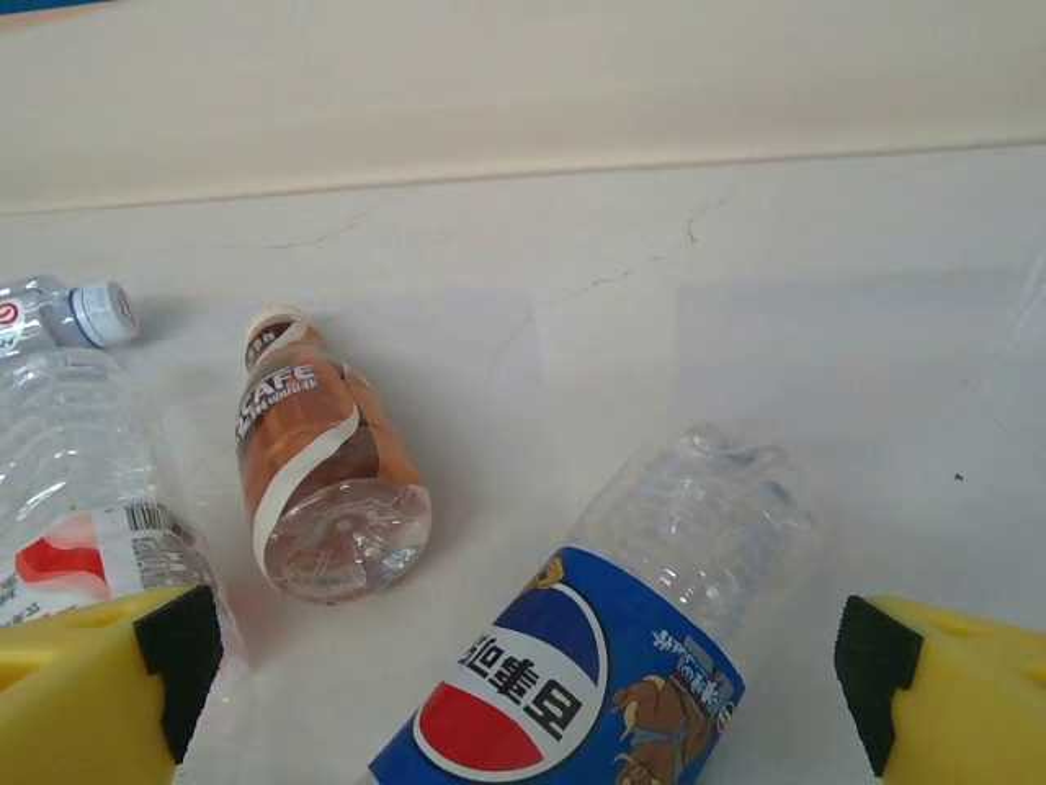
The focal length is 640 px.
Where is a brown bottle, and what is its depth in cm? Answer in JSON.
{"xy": [339, 507], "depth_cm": 20.0}
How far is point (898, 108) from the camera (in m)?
0.41
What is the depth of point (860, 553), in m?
0.22
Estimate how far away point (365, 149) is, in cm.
46.9
